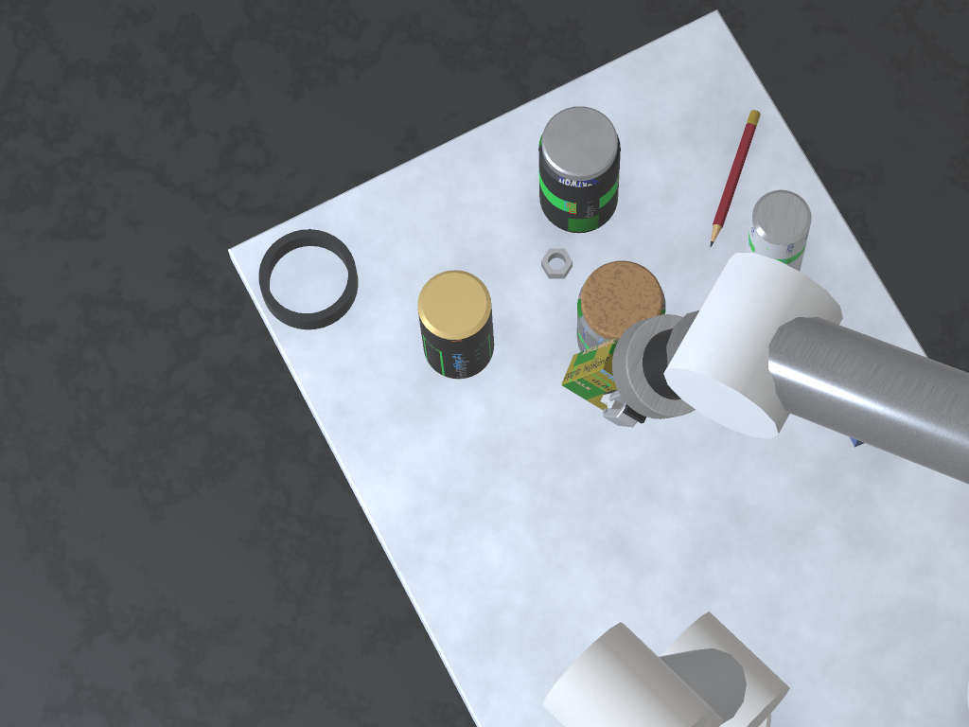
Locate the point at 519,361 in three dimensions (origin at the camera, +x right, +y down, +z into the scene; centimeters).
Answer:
(3.3, -0.2, 263.6)

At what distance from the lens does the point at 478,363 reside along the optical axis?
8.545 ft

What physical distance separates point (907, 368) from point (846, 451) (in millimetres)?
574

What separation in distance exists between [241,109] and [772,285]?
172.4 centimetres

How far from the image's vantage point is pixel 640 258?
2665 mm

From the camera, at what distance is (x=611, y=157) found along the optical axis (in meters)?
2.545

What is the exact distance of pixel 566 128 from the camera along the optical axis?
2554 millimetres

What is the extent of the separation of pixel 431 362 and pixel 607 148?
0.260m

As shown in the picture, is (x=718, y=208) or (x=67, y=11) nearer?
(x=718, y=208)

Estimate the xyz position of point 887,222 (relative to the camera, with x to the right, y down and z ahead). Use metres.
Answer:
(0.518, -0.181, 3.640)

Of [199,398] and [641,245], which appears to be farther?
[199,398]

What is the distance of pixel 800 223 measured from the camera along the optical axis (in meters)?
2.529

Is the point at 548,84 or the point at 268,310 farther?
the point at 548,84

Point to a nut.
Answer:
(554, 255)

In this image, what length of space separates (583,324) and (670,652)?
35.1cm

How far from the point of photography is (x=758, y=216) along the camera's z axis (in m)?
2.532

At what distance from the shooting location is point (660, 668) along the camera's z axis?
80.12 inches

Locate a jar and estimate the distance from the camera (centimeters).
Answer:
[579, 169], 254.1 centimeters

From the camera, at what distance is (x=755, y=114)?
8.850 ft
